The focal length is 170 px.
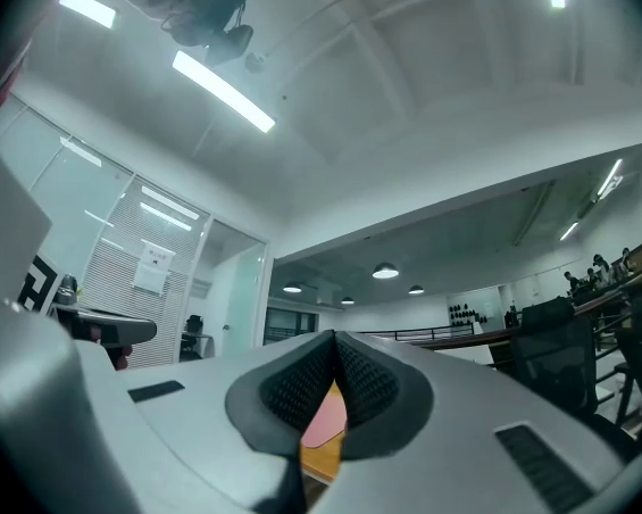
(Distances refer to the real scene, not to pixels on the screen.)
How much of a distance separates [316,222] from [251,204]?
1195 mm

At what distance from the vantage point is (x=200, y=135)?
2.121 meters

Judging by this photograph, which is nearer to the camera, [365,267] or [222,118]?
[222,118]

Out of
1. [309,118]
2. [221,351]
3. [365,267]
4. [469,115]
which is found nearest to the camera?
[469,115]

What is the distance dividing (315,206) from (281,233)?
0.836m

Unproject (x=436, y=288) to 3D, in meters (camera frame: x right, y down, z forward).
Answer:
(5.042, 1.434, 6.518)

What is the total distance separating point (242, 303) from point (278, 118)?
2917 millimetres

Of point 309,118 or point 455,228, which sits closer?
point 309,118

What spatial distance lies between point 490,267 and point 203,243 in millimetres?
8402

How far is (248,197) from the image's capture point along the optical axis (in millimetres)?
2705

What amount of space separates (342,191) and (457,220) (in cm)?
345.5

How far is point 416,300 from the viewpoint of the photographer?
6.840 m

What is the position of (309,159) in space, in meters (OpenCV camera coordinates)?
(-0.219, -1.682, 2.715)

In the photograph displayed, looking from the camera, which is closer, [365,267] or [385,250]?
[385,250]

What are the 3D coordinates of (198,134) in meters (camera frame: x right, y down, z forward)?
(-2.038, -1.931, 2.104)

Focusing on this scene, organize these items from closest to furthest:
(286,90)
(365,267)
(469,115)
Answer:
(469,115) < (286,90) < (365,267)

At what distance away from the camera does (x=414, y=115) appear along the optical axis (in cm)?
186.0

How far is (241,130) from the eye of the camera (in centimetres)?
223.5

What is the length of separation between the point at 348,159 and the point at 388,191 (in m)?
1.159

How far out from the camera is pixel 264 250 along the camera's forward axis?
8.972 feet

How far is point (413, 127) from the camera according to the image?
1850 millimetres

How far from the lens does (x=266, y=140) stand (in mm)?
2409

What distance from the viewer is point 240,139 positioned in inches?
93.64
